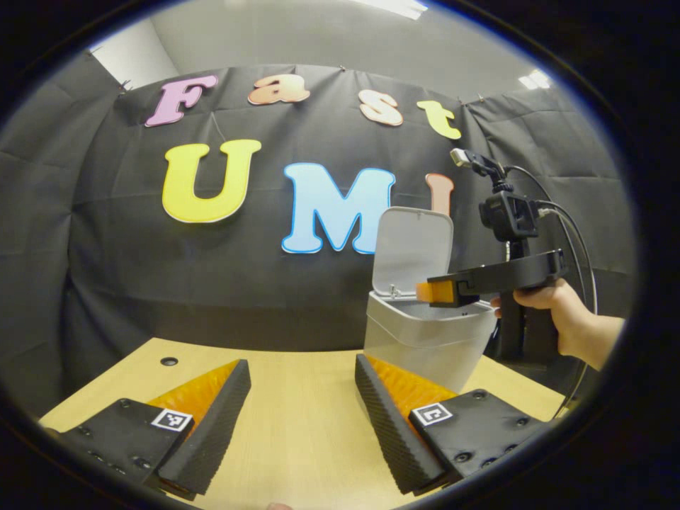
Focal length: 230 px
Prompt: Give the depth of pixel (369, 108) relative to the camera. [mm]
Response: 805 mm

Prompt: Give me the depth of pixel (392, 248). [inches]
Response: 19.3 in

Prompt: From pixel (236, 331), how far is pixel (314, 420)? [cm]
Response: 45.1 cm

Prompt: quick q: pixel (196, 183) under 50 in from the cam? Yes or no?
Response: yes

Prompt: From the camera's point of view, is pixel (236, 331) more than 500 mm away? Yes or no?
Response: yes

